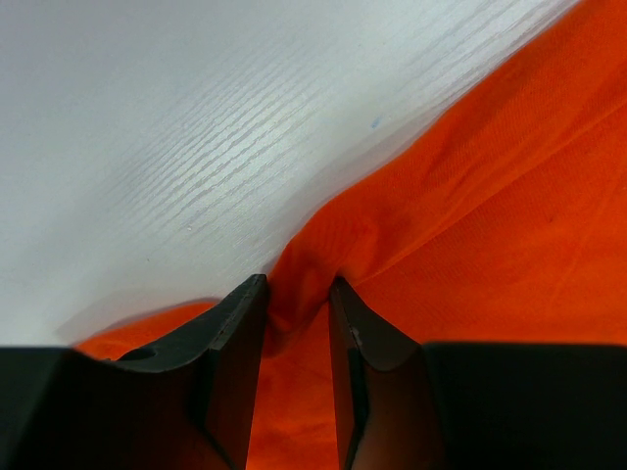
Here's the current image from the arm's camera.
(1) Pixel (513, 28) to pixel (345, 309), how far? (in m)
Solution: 0.108 m
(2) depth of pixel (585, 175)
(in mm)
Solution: 134 mm
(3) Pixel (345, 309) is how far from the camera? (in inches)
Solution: 4.1 in
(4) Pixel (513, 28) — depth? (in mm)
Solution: 125 mm
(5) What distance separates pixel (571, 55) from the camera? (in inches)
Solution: 4.8 in
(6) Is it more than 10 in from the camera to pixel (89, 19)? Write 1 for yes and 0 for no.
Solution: 0
